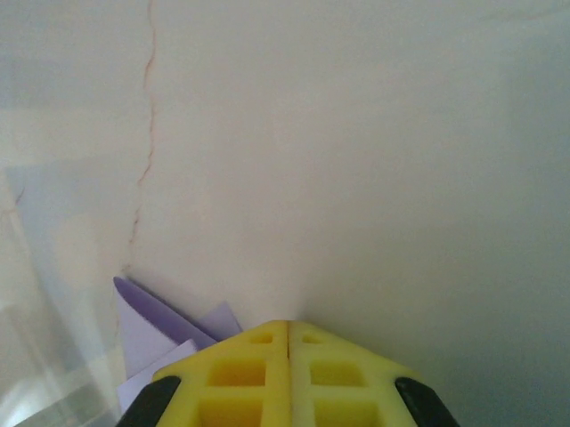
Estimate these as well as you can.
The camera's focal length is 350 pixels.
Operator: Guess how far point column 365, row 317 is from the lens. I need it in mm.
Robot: Depth: 82 millimetres.
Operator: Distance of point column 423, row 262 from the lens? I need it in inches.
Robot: Maybe 2.8 inches.
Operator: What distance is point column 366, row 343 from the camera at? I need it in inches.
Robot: Maybe 3.3 inches.
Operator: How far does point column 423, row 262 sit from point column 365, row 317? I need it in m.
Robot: Best guess: 0.021 metres.
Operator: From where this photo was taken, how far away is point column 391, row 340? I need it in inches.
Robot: It's roughly 3.1 inches from the lens.
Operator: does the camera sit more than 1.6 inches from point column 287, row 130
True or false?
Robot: True
